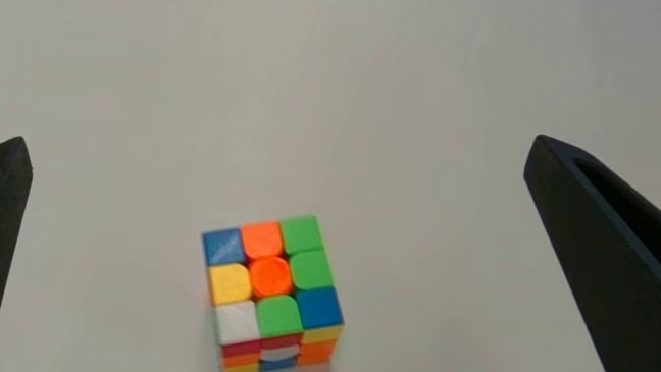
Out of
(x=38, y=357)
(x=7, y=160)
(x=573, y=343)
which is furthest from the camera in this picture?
(x=573, y=343)

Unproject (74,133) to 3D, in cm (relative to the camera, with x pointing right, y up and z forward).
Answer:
(-16.1, 3.3, 39.7)

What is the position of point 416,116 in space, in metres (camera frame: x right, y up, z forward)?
(0.052, 0.043, 0.425)

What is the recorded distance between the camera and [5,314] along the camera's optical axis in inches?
13.16

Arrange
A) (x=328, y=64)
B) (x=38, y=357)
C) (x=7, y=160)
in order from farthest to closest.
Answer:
1. (x=328, y=64)
2. (x=38, y=357)
3. (x=7, y=160)

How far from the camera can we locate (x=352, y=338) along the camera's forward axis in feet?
1.14

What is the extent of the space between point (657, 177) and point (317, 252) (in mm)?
230

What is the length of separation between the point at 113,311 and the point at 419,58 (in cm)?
25.6

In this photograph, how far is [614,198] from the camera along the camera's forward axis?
10.8 centimetres

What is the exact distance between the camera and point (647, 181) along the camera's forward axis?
0.41 meters

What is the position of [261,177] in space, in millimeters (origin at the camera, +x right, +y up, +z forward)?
(-42, 5, 392)

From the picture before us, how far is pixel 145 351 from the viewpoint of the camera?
33.3 cm

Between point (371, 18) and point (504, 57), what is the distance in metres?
0.09

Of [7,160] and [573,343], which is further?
[573,343]

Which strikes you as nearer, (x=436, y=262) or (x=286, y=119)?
(x=436, y=262)

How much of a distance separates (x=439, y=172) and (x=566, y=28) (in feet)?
0.51

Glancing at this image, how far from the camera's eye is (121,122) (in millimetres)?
404

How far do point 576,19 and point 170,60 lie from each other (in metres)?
0.28

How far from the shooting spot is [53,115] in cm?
40.2

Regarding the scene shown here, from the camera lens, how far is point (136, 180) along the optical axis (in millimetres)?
383

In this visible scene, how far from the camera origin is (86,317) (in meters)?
0.34

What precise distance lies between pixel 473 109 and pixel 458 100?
0.01m

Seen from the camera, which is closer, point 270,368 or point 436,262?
point 270,368
